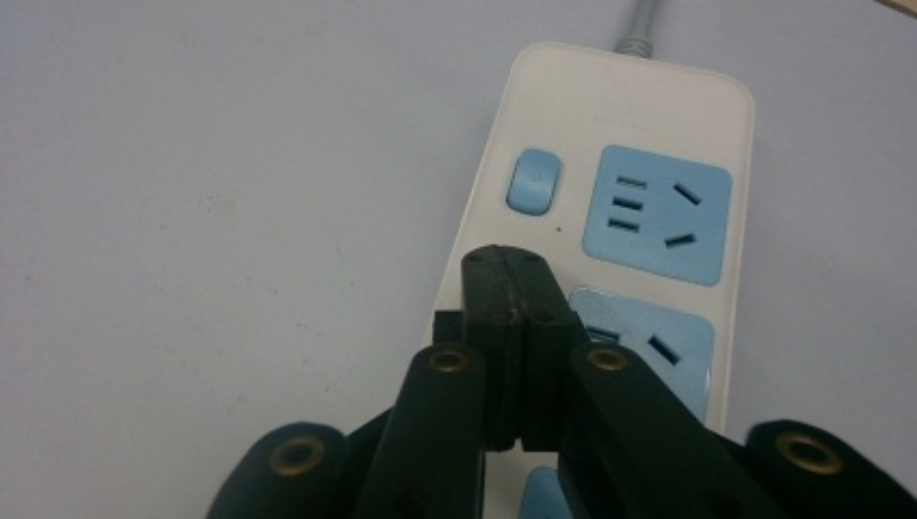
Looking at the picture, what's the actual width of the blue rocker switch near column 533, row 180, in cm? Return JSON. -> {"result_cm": 1.1}
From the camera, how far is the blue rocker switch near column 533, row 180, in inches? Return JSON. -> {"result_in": 4.9}
